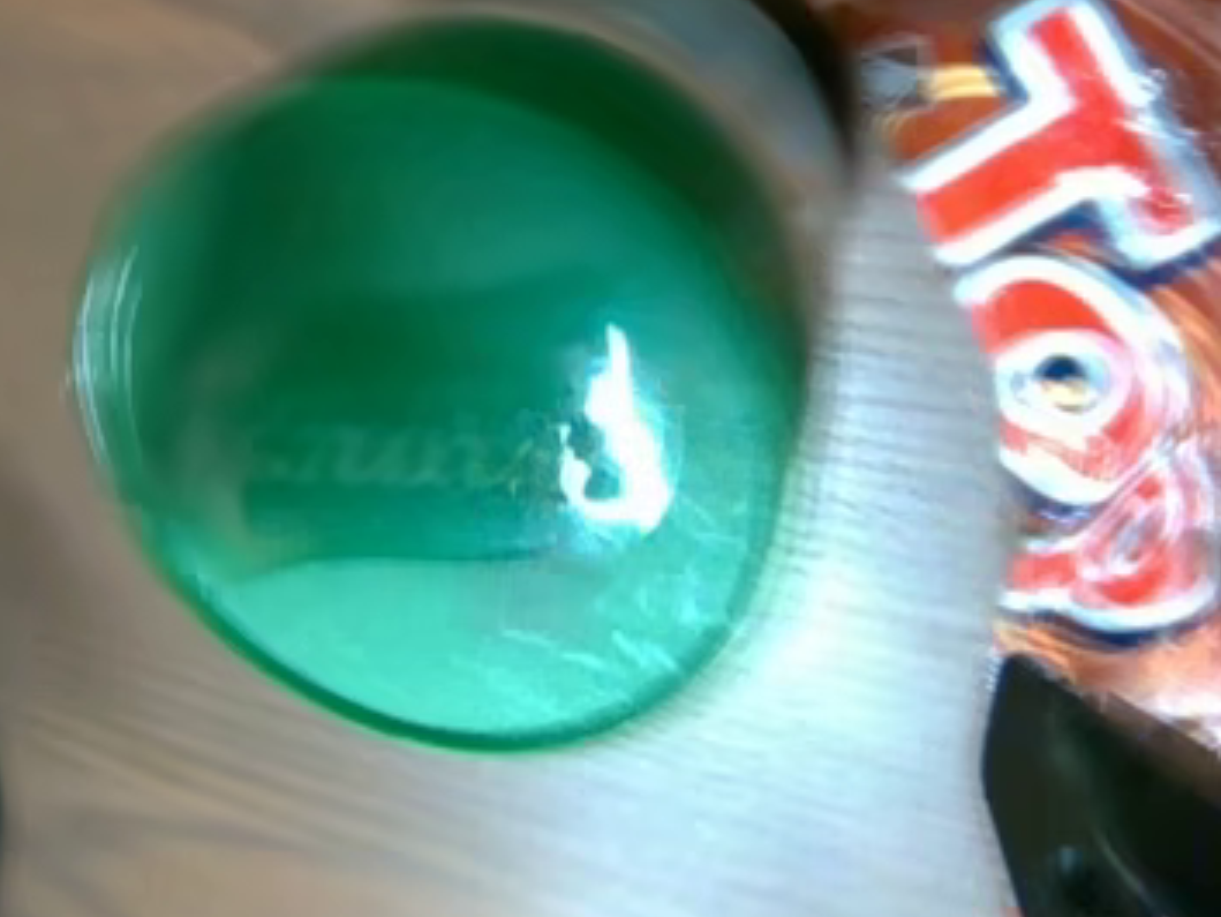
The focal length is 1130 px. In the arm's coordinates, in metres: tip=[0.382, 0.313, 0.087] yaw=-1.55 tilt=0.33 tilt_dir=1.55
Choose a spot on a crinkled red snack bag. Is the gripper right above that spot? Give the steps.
Crinkled red snack bag: pixel (1063, 5)
Going straight down, the gripper lands at: (486, 722)
Offset right in the image: about 0.043 m
Offset up in the image: about 0.057 m
Image right, in the arm's axes = (cos(yaw), sin(yaw)) = (cos(-1.55), sin(-1.55)) = (0.021, -1.000)
Image up, in the arm's axes = (-sin(yaw), cos(yaw)) = (1.000, 0.021)
Move = offset right * image right + offset up * image up = 0.043 * (0.021, -1.000) + 0.057 * (1.000, 0.021) = (0.058, -0.042) m
Target = tip + move = (0.382, 0.313) + (0.058, -0.042) = (0.440, 0.271) m
Distance to move = sqrt(0.058^2 + (-0.042)^2) = 0.072 m
Lined up (within 0.02 m)? 0.072 >= 0.02, so no
